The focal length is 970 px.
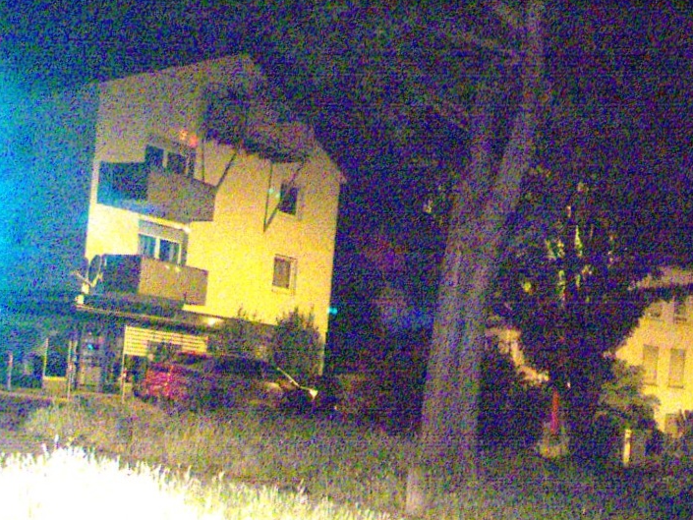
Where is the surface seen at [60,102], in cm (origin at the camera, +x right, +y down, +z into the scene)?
(-865, -455, 3318)

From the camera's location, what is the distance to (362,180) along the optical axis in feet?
130

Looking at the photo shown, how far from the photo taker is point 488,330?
1229 centimetres

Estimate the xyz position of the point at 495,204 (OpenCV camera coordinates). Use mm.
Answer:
(1805, -639, 11675)

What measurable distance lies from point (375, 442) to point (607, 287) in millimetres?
9271

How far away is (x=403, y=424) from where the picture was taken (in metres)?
20.0

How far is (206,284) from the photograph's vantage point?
109 feet

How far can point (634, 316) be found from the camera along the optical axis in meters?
20.9

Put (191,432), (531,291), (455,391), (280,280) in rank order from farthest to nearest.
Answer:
(280,280) → (531,291) → (191,432) → (455,391)

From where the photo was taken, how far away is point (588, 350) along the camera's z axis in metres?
21.2

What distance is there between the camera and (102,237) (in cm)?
3169

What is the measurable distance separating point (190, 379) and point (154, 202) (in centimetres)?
1028

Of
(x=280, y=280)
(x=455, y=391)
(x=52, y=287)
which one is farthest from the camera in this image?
(x=280, y=280)

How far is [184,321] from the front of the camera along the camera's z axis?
1559 inches

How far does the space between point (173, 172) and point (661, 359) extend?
21226 millimetres

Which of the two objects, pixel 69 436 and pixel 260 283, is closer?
pixel 69 436

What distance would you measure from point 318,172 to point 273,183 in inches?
97.9

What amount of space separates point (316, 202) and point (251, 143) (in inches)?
204

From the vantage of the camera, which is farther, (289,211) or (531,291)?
(289,211)

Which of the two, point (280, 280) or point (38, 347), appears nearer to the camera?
point (38, 347)

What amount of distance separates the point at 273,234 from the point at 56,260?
7.91 metres

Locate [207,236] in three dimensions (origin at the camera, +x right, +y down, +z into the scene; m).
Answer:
(-4.56, -0.69, 34.70)

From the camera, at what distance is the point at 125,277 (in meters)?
31.2
